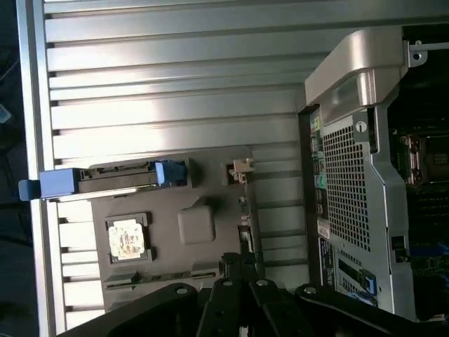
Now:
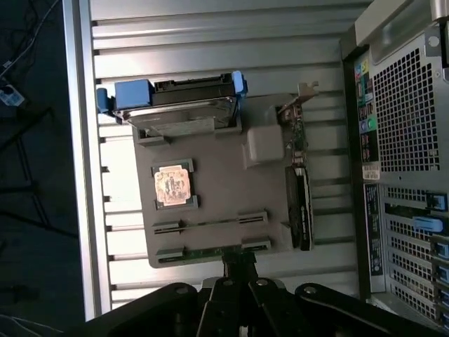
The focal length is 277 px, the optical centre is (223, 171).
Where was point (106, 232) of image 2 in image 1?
[64, 283]
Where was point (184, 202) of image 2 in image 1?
[138, 256]
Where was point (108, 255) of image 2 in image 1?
[65, 306]
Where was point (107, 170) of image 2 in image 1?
[66, 221]
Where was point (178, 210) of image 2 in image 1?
[133, 263]
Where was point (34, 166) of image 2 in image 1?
hidden
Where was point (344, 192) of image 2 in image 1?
[300, 244]
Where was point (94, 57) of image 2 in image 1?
[51, 108]
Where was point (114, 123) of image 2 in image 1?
hidden
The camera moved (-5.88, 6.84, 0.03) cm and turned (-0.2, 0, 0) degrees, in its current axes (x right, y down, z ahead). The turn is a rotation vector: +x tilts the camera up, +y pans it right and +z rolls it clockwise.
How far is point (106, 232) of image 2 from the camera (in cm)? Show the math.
In image 1: (64, 283)
Lens distortion: small
Without the rotation = (64, 283) rotated by (0.2, 0, 0) degrees = (64, 282)
Parallax in y = 282 - 232 = 50 px
Pixels from centre = 282 - 171 = 111 px
Depth = (focal length · move down - pixels from centre · move ahead) / parallax = (277 · 6.84 - 111 · 0.03) / 50 = (1894.68 - 3.33) / 50 = 1891.35 / 50 = 37.8 cm
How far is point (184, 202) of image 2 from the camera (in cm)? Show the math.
In image 1: (138, 256)
Lens distortion: small
Without the rotation = (138, 256) rotated by (0.2, 0, 0) degrees = (138, 255)
Parallax in y = 255 - 202 = 53 px
Pixels from centre = 255 - 171 = 84 px
Depth = (focal length · move down - pixels from centre · move ahead) / parallax = (277 · 6.84 - 84 · 0.03) / 53 = (1894.68 - 2.52) / 53 = 1892.16 / 53 = 35.7 cm
